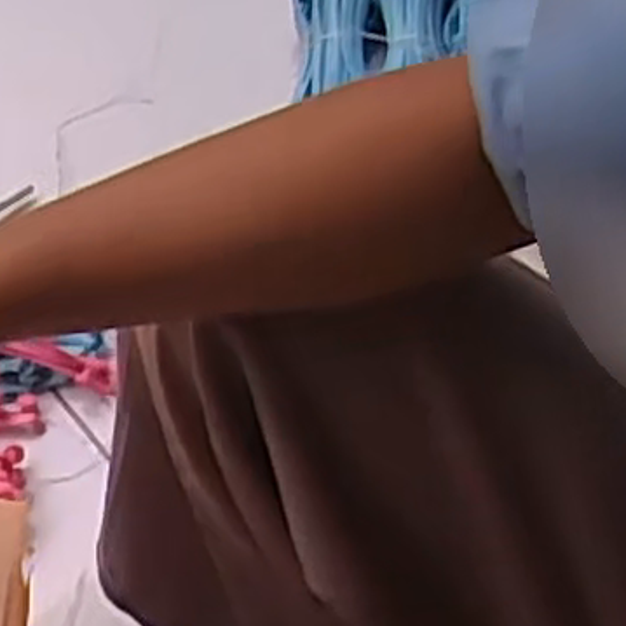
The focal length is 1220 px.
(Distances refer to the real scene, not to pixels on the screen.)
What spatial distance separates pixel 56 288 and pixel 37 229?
2.2 centimetres

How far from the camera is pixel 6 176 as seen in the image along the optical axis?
41.30 inches

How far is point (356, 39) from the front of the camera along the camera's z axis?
0.89 meters

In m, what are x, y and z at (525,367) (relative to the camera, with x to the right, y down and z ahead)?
(0.074, 0.018, 0.432)

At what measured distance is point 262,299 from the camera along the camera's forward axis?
1.213 ft

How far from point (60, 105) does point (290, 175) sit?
0.71 metres

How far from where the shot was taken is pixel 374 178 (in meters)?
0.36

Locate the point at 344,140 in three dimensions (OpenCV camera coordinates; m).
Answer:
(0.009, -0.052, 0.362)

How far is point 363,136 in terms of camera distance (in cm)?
36.2

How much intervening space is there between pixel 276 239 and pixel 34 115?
72.1 centimetres

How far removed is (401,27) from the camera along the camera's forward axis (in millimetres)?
885

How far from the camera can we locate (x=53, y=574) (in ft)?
2.39

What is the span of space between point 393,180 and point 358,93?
0.03 m

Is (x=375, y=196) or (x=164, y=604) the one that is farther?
(x=164, y=604)

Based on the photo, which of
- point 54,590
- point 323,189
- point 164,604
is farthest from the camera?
point 54,590

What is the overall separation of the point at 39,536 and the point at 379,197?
46.3 centimetres

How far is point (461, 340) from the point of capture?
42.2 cm

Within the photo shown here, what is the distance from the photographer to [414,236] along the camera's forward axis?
36.8 cm

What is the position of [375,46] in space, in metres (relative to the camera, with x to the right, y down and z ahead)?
(0.047, -0.200, 0.903)

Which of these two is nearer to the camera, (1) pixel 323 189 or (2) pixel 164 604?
(1) pixel 323 189

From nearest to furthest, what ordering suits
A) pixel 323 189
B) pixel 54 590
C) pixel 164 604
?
1. pixel 323 189
2. pixel 164 604
3. pixel 54 590

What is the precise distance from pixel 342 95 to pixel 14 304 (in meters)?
0.12
